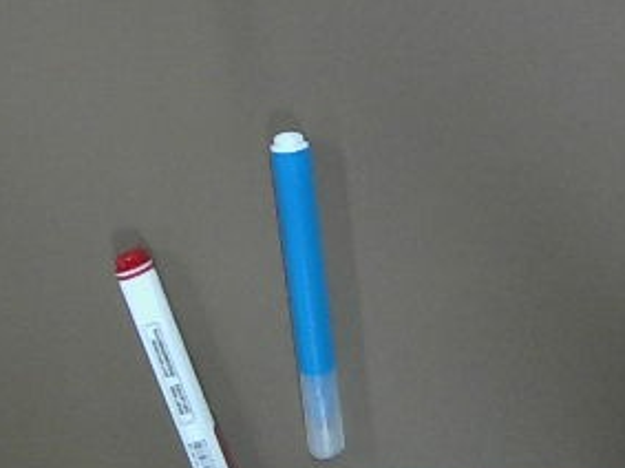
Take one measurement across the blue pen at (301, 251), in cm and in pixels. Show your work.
True span ≈ 13.5 cm
Opposite edges: (288, 132), (326, 457)
Apparent span = √((326 - 288)² + (457 - 132)²) = 327 px
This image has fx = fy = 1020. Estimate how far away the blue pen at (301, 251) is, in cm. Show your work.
Depth = focal length · true span / apparent span = 1020 · 13.5 / 327 = 42.1 cm
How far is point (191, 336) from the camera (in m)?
0.416
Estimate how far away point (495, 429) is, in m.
0.404
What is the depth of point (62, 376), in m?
0.427
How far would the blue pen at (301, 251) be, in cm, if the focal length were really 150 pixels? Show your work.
Depth = focal length · true span / apparent span = 150 · 13.5 / 327 = 6.2 cm
